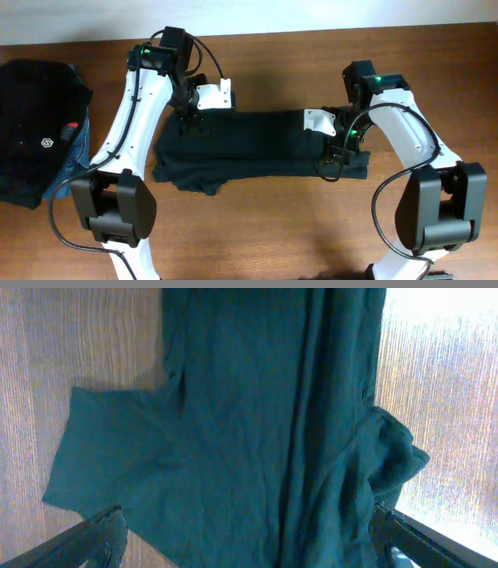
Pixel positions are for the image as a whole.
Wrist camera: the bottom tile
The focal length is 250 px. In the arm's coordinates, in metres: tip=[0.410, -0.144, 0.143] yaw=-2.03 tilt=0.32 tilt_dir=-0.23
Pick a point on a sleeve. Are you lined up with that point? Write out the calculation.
Sleeve: pixel (101, 459)
Spot straight below the gripper: (260, 441)
Gap right in the picture ≈ -0.161 m
Gap up in the picture ≈ -0.023 m
Picture right, in the arm's axes = (cos(yaw), sin(yaw)) = (cos(-2.03), sin(-2.03)) = (-0.443, -0.896)
Picture up, in the arm's axes = (-sin(yaw), cos(yaw)) = (0.896, -0.443)
Move = gap right × picture right + gap up × picture up = -0.161 × (-0.443, -0.896) + (-0.023) × (0.896, -0.443) = (0.051, 0.154) m
Target = tip + move = (0.410, -0.144) + (0.051, 0.154) = (0.461, 0.010) m
Length of the move = √(0.051² + 0.154²) = 0.162 m
Lined up (within 0.02 m)? 0.162 ≥ 0.02, so no
